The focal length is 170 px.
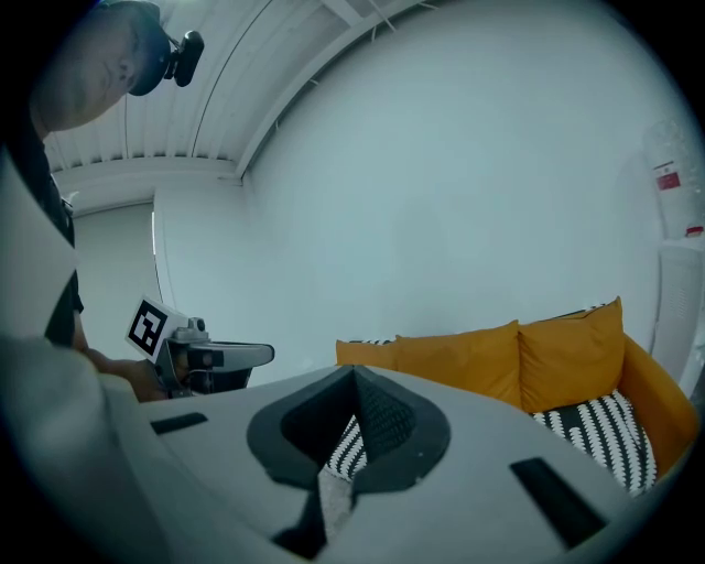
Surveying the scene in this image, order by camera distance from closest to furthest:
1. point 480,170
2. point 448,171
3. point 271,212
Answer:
point 480,170
point 448,171
point 271,212

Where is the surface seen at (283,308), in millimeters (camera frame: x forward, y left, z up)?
(1696, 761, -286)

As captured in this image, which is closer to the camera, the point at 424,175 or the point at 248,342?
the point at 424,175

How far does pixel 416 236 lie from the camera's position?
789 millimetres

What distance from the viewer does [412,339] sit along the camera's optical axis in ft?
2.424

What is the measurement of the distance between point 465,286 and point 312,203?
1140 millimetres

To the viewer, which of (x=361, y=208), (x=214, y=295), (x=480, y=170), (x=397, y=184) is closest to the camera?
(x=480, y=170)

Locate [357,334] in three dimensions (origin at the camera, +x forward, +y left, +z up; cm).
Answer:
(115.2, -2.1, -37.0)

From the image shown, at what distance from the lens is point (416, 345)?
694mm

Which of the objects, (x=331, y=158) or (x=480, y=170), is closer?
(x=480, y=170)

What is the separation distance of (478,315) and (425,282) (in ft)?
1.004

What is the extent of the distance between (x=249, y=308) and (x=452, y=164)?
192.1cm

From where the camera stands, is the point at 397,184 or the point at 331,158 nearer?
the point at 397,184

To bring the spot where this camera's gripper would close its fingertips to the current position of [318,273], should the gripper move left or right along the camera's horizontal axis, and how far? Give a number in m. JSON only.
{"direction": "left", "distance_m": 0.266}

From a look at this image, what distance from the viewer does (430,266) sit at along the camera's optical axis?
78.1 centimetres

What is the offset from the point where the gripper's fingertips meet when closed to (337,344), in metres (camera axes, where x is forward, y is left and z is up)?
(0.984, 0.108, -0.369)

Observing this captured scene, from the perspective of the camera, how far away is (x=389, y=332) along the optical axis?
0.993 meters

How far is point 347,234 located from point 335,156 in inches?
21.85

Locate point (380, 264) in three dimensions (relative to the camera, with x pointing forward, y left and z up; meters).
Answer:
(0.942, -0.150, 0.101)

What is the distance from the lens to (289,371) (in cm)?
162.7

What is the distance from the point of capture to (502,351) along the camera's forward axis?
1.488ft

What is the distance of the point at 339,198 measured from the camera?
1.016 metres

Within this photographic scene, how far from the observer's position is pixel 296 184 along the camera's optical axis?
1220mm

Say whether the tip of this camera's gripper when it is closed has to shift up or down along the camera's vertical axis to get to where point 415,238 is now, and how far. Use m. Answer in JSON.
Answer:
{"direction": "up", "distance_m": 0.275}

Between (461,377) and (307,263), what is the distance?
122.0cm

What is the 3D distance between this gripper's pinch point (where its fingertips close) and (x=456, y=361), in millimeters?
637

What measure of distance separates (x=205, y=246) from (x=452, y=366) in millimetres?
2070
